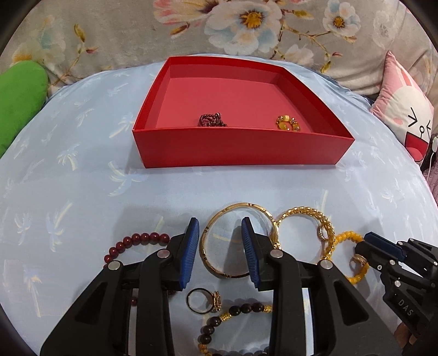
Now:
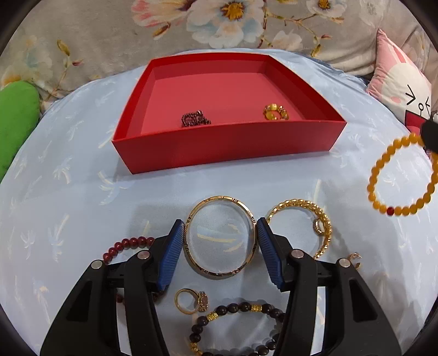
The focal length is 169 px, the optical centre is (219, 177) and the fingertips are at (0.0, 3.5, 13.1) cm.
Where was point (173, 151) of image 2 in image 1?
[190, 149]
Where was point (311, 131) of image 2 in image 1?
[320, 145]
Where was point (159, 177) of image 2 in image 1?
[175, 174]
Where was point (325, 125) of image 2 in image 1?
[334, 140]
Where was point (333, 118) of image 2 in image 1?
[341, 134]
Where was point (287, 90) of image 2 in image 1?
[298, 103]
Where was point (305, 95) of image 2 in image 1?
[316, 109]
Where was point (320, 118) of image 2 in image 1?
[329, 133]
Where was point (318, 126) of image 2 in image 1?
[327, 140]
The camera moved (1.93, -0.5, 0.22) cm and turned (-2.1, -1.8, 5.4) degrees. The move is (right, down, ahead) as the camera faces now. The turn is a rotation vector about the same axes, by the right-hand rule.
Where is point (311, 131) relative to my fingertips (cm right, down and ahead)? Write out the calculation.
Same point in image 1: (320, 145)
Lens distortion: too large to triangulate
Depth ≈ 14.8 cm
Right of the camera ≈ 9.4 cm
Down from the camera ≈ -4.7 cm
From the fingertips = (right, down, depth) − fingertips = (9.4, -4.7, 14.8) − (0.0, 3.5, 13.1) = (9.4, -8.2, 1.7) cm
Between the fingers? no
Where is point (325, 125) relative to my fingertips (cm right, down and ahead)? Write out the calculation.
Same point in image 1: (334, 140)
Lens distortion: too large to triangulate
Depth ≈ 14.2 cm
Right of the camera ≈ 10.9 cm
Down from the camera ≈ -5.4 cm
From the fingertips = (right, down, depth) − fingertips = (10.9, -5.4, 14.2) − (0.0, 3.5, 13.1) = (10.9, -8.9, 1.1) cm
Between the fingers? no
